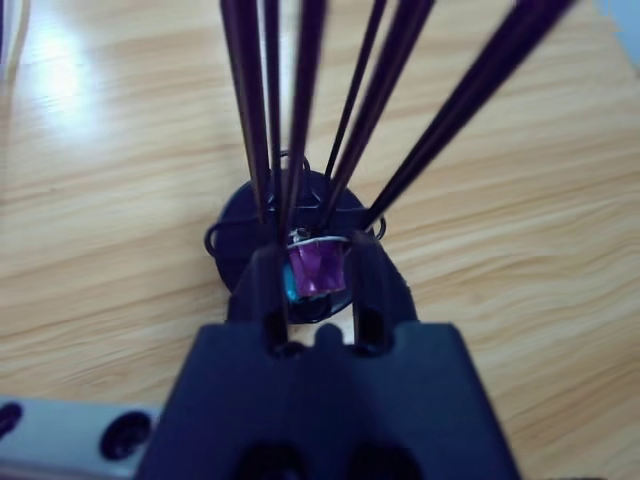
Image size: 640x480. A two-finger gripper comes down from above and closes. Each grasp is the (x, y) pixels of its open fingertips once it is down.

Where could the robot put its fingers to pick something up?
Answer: [[318, 100], [398, 162]]

